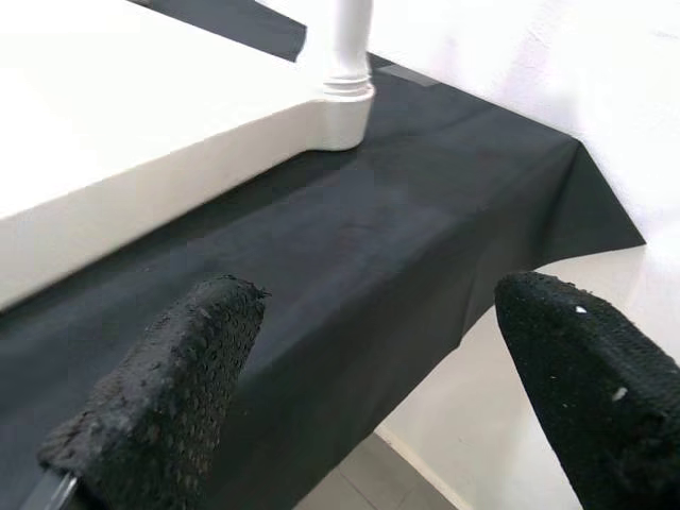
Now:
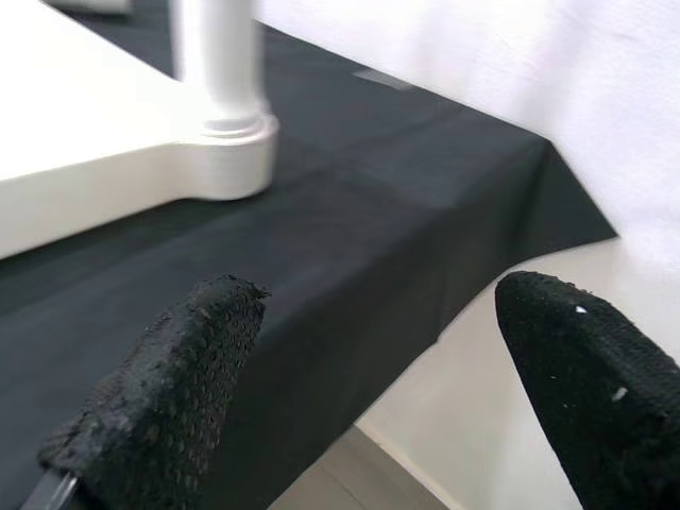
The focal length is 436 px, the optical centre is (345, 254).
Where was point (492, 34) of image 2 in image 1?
[523, 32]
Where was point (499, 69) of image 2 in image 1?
[530, 67]
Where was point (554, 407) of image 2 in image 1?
on the gripper
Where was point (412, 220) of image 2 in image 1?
[446, 216]
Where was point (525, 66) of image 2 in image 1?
[557, 64]
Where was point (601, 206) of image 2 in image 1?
[631, 208]
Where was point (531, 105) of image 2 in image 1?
[562, 104]
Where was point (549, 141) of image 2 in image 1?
[579, 141]
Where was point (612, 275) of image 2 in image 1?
[640, 278]
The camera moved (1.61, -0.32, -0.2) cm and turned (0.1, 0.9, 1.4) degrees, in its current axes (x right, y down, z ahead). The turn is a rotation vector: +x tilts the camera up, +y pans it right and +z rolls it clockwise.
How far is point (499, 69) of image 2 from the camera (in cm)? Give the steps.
Same point in image 1: (530, 67)
Lens distortion: small
With the camera's turn undone = (530, 67) rotated by (-0.1, -0.9, -1.4) degrees = (517, 65)
Disparity in x = 517 - 499 = 18 px
Pixels from centre = 517 - 345 = 172 px
Depth = (focal length * move right - pixels from centre * move ahead) / disparity = (436 * 1.61 - 172 * (-0.2)) / 18 = (701.96 - (-34.4)) / 18 = 736.36 / 18 = 40.9 cm
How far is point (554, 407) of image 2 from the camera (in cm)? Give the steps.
Same point in image 1: it moves with the camera, so can't triangulate
Depth ~ 7.9 cm
